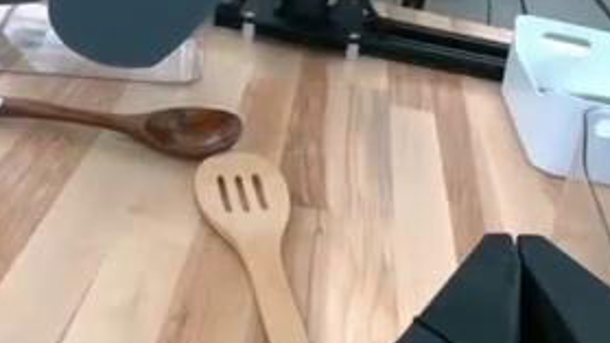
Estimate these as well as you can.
Is distance camera to pixel column 420, row 202 smaller than 100cm? Yes or no?
Yes

how far is pixel column 270, row 143 from pixel column 193, row 22 in real life
(Unit: cm)
About 11.0cm

Find the distance between pixel column 270, row 143 and the camera. (Unit: cm)
About 58.3cm

